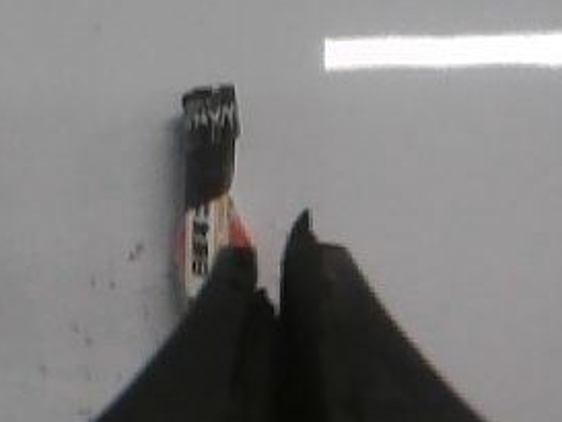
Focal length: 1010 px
Say the depth of the marker at x=208, y=190. (Unit: centimetres)
=> ~37.4 centimetres
Report the point-to-point distance between the spot at x=83, y=77 and the marker at x=208, y=190. (Unit: centimetres)
=> ~7.0 centimetres
Using depth, how far is the spot at x=89, y=361 from the spot at x=169, y=58 (centimetres)?
=> ~12.2 centimetres
